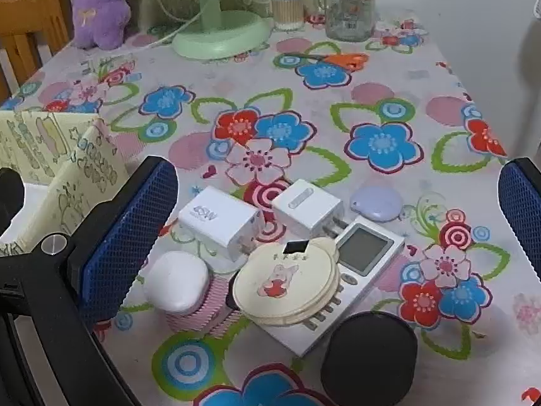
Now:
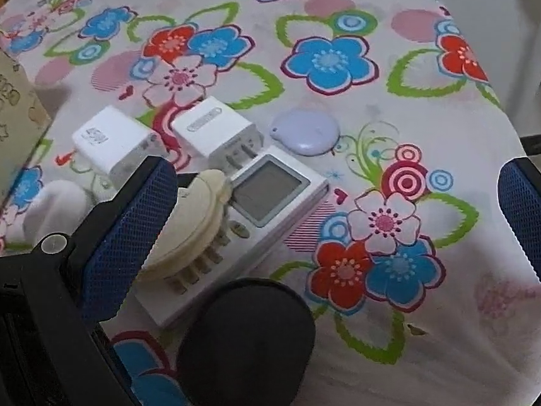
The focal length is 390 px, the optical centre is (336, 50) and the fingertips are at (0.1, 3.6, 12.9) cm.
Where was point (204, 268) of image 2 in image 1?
[329, 309]
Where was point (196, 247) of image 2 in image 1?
[326, 296]
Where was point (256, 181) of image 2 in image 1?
[352, 243]
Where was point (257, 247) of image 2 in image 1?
[363, 290]
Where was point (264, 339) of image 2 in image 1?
[383, 351]
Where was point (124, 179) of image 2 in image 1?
[236, 248]
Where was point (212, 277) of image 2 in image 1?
[335, 315]
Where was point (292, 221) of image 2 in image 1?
[383, 271]
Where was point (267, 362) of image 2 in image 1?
[389, 366]
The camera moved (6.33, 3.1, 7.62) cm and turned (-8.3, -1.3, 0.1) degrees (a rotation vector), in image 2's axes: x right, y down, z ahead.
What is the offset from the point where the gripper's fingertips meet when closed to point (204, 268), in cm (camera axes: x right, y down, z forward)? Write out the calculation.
Match in image 1: (329, 309)
Lens distortion: too large to triangulate
Estimated depth ≈ 15.7 cm
Right of the camera ≈ -6.3 cm
Down from the camera ≈ 10.3 cm
Offset = (right, down, depth) - fingertips = (-6.3, 10.3, 15.7) - (0.1, 3.6, 12.9) = (-6.4, 6.7, 2.8) cm
Between the fingers? no
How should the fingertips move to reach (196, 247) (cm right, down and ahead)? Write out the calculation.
Match in image 1: (326, 296)
Lens distortion: too large to triangulate
Estimated depth ≈ 15.7 cm
Right of the camera ≈ -6.5 cm
Down from the camera ≈ 9.2 cm
Offset = (right, down, depth) - fingertips = (-6.5, 9.2, 15.7) - (0.1, 3.6, 12.9) = (-6.6, 5.6, 2.8) cm
Between the fingers? no
